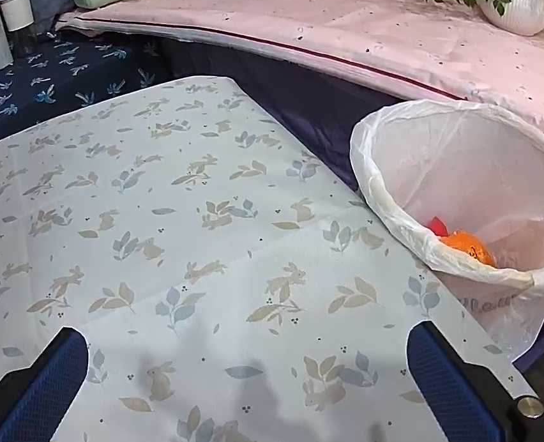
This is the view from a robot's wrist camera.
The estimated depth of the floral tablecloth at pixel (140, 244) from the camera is 29.0 centimetres.
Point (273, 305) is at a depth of 24.9 centimetres.
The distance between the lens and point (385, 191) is 30.4 centimetres.
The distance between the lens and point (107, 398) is 20.2 centimetres.
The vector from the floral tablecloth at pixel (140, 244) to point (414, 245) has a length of 20.4 centimetres.
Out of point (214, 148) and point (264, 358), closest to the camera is point (264, 358).
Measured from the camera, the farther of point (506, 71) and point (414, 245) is point (506, 71).
